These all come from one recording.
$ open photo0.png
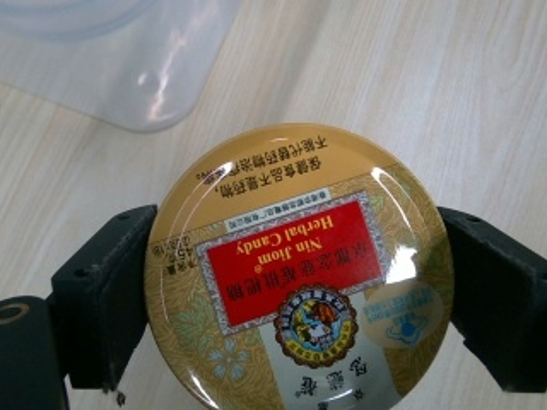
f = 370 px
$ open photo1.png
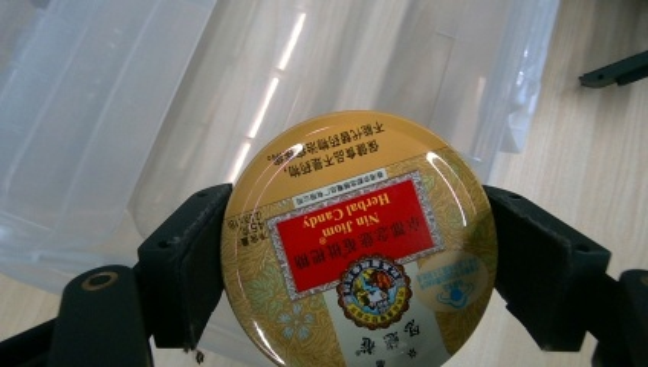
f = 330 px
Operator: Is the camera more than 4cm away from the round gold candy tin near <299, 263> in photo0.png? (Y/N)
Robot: Y
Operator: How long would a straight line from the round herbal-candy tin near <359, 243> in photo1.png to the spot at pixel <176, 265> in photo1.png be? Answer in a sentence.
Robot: I get 4.0cm.
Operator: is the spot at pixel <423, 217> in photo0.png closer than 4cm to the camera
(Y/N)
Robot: N
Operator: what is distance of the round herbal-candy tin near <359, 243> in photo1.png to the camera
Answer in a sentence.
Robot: I'd say 8.0cm.
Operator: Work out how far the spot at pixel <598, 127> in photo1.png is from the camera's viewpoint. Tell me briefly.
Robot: Around 24.0cm.
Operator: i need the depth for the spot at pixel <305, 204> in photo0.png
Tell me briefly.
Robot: Roughly 8.0cm.
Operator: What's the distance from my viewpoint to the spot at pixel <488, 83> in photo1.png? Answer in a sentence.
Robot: I'd say 24.5cm.
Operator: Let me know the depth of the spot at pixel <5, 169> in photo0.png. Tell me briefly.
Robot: 18.2cm.
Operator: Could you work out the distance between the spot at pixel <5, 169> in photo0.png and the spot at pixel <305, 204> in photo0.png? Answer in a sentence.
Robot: It's about 17.6cm.
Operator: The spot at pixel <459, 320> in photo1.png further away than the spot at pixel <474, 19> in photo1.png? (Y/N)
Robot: N
